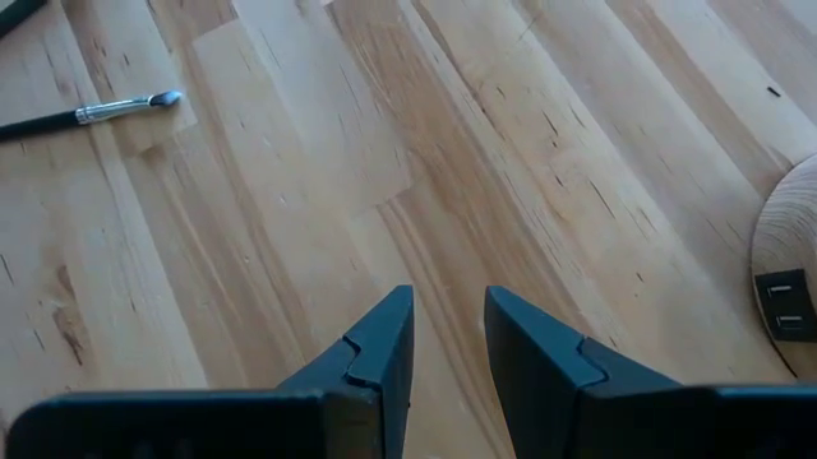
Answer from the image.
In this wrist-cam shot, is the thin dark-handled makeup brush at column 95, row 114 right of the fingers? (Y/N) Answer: N
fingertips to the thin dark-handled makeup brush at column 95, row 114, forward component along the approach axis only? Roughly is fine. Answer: 130 mm from the fingertips.
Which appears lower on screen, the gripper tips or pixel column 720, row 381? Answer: In the picture, pixel column 720, row 381 appears lower than the gripper tips.
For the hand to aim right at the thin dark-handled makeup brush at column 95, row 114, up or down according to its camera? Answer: Shift up.
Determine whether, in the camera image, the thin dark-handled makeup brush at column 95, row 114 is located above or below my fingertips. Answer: In the camera image, the thin dark-handled makeup brush at column 95, row 114 is above the fingertips.
